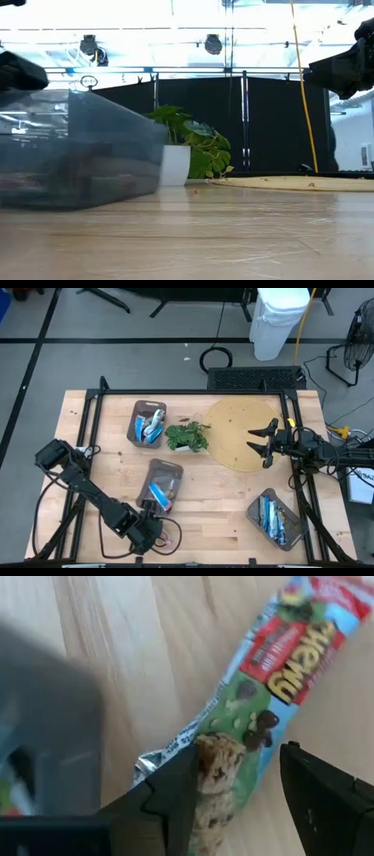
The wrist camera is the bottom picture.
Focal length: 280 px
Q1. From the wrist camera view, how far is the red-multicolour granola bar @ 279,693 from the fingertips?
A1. 0.028 metres

